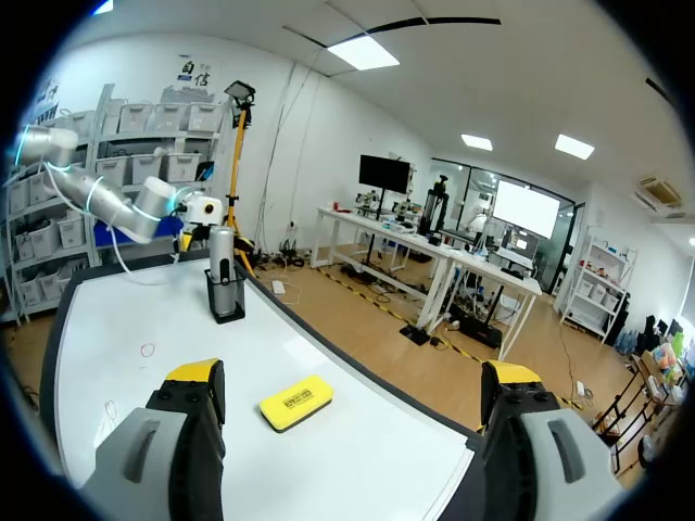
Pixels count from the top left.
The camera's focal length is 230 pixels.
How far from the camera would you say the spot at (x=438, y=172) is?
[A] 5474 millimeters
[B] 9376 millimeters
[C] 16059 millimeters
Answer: A
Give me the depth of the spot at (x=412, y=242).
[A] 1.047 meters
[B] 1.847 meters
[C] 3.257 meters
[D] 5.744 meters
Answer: B
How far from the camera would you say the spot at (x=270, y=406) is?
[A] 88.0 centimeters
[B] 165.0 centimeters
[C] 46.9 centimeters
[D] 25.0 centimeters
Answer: D
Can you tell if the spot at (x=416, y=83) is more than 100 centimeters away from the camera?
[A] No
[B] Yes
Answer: B
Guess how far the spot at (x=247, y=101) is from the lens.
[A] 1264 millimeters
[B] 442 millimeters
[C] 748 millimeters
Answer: A
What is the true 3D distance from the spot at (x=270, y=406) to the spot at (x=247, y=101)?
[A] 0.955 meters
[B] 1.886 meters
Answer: B
